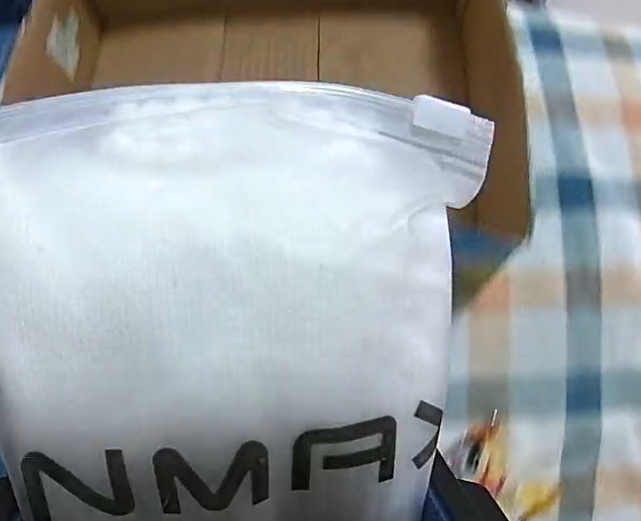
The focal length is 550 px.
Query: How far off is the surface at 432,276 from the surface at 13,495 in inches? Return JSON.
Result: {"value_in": 3}
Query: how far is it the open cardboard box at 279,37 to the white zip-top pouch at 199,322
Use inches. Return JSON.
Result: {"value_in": 16}
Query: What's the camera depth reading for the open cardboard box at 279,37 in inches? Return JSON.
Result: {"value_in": 17}
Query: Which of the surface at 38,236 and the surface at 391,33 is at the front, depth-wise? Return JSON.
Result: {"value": "surface at 38,236"}
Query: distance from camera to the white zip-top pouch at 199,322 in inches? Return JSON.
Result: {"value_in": 3}
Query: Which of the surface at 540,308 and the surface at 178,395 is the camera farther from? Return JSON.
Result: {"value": "surface at 540,308"}
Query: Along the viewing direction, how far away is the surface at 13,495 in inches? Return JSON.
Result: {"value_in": 3}
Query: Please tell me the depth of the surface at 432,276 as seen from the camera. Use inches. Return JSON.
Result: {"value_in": 4}
